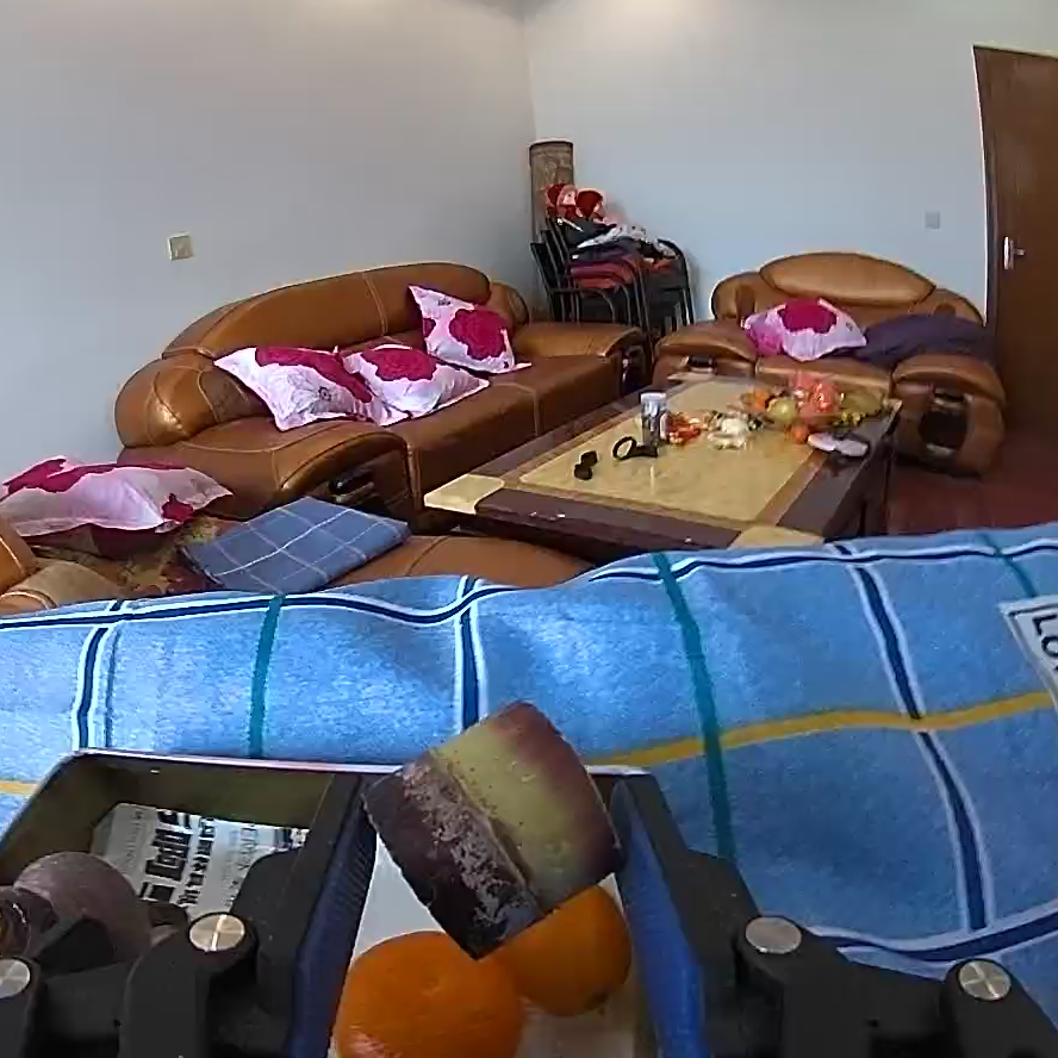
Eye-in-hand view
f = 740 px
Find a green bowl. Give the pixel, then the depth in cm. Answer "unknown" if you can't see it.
unknown
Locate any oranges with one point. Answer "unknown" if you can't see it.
(429, 1018)
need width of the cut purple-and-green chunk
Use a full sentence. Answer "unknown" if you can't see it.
The real width of the cut purple-and-green chunk is roughly 3.2 cm.
